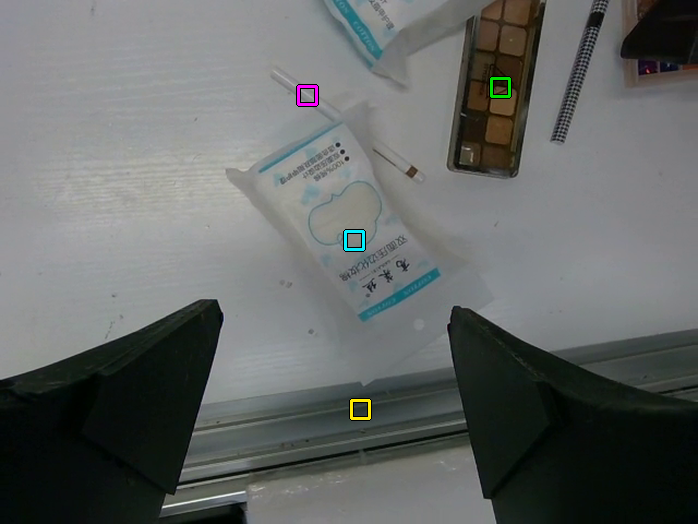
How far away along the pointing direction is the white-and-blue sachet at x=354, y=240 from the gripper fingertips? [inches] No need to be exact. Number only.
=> 4
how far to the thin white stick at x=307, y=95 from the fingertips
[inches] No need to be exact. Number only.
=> 8
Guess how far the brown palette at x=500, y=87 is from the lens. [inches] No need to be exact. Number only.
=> 12
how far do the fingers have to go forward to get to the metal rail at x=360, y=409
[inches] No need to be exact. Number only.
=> 2
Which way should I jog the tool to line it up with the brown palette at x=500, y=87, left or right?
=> right
